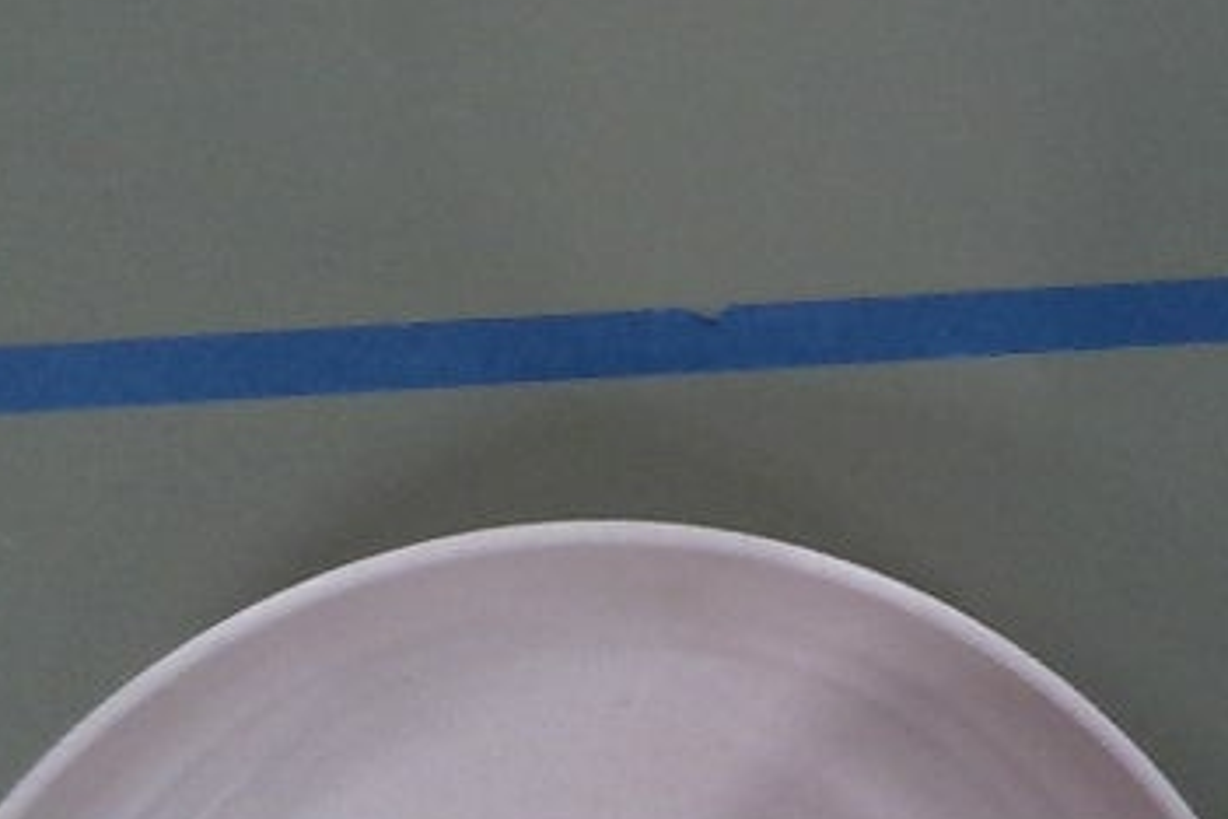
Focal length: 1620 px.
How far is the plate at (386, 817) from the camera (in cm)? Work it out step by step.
Actual size ≈ 15.2 cm
Opposite edges: (15, 792), (1173, 792)
Size in the image = 1173 − 15 = 1158 px
Distance = focal length × actual size / size in the image = 1620 × 15.2 / 1158 = 21.3 cm
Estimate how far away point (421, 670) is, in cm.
22.7
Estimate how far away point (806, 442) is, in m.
0.244
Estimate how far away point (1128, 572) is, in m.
0.245
